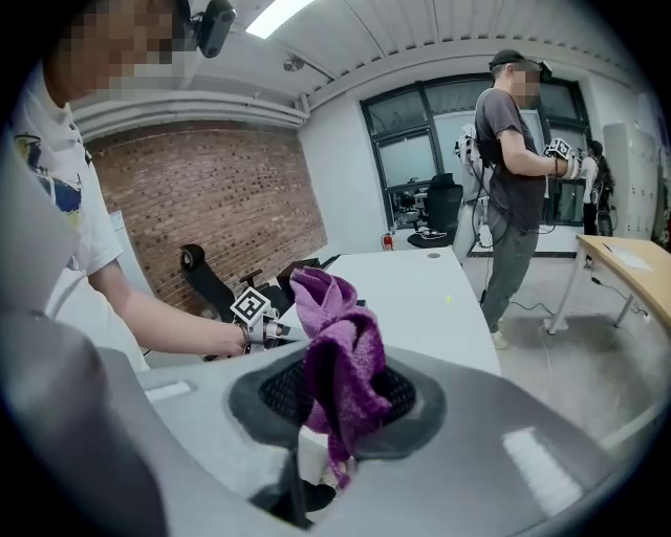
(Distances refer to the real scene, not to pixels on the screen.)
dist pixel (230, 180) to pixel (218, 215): 0.44 metres
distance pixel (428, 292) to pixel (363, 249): 2.22 metres
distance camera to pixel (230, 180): 1.47 metres
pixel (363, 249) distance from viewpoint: 2.63 metres
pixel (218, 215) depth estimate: 1.40 metres
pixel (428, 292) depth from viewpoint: 0.44 metres
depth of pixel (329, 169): 2.27 metres
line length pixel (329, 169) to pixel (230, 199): 1.52 metres
